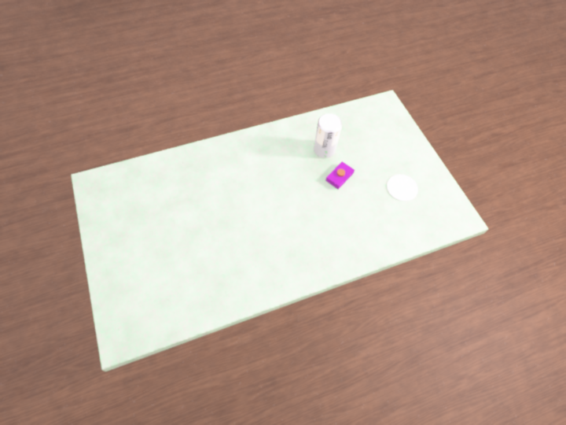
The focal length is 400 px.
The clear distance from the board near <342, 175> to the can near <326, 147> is 3.8 cm.
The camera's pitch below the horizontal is 61 degrees.
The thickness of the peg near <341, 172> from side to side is 2.3 cm.
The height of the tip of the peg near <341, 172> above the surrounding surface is 0.7 cm.
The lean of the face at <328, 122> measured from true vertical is 90 degrees.
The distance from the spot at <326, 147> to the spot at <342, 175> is 9.2 cm.
